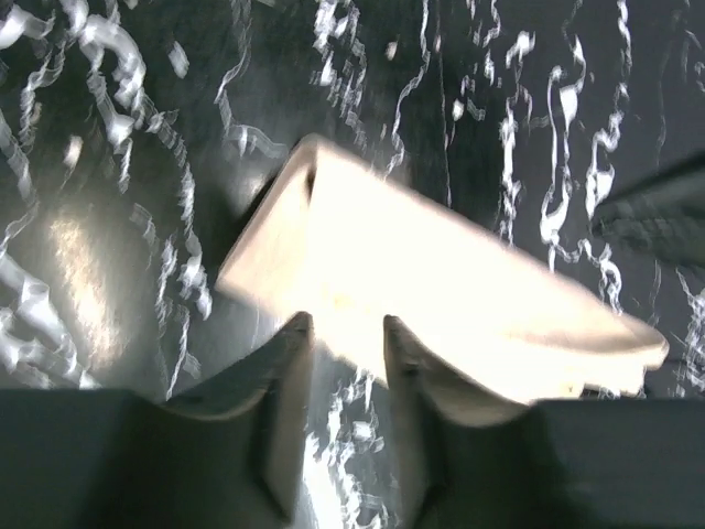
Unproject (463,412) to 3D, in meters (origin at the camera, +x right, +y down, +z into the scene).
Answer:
(0.017, 0.022, 0.066)

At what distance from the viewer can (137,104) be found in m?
0.18

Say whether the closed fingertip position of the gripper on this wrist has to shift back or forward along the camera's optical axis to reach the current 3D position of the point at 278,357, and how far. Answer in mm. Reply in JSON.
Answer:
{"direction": "back", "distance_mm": 46}

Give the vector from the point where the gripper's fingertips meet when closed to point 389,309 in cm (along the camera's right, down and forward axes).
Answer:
(2.0, 0.2, 7.3)

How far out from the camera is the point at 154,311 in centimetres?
20.4

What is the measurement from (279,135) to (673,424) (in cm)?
19.9

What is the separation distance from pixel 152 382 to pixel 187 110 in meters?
0.13

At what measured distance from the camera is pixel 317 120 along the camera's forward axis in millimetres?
211

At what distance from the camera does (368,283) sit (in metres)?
0.21

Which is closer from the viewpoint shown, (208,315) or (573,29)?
(208,315)

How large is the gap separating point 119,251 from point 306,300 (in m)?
0.09

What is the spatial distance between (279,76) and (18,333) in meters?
0.16

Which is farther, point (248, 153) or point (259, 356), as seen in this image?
point (248, 153)

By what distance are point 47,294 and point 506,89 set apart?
256 millimetres

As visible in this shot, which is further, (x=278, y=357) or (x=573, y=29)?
(x=573, y=29)

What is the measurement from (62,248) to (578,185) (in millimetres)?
292

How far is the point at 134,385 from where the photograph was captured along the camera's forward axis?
0.21 m

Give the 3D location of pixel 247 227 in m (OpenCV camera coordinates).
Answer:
(-0.052, -0.020, 0.211)

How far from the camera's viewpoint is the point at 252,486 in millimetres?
80

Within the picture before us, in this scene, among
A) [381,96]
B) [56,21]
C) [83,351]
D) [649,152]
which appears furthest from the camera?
[649,152]

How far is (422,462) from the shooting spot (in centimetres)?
8.6

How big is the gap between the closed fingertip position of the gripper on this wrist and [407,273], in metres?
0.08

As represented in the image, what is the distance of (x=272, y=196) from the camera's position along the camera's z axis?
0.688 feet

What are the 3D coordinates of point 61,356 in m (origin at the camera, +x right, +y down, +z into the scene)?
(-0.134, 0.040, 0.195)

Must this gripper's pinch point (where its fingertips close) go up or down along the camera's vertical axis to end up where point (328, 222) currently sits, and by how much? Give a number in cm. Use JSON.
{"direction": "up", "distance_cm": 4.1}

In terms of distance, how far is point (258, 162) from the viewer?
0.21m

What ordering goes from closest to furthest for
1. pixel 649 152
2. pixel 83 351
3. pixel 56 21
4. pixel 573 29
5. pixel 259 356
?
pixel 259 356 → pixel 56 21 → pixel 83 351 → pixel 573 29 → pixel 649 152
